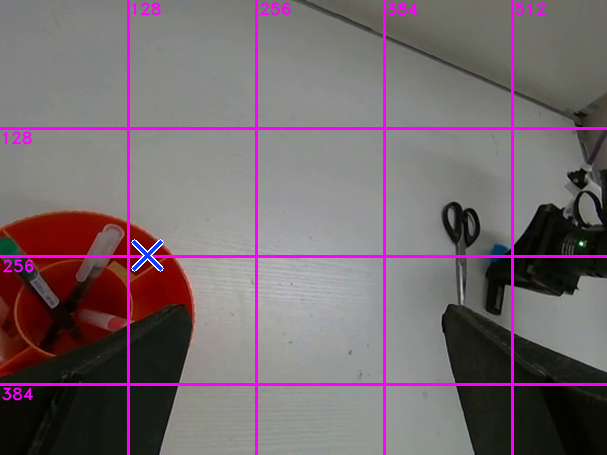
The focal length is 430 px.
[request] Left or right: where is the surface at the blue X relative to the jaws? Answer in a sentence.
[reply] I'm going with left.
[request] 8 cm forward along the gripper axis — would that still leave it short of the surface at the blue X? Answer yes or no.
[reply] Yes.
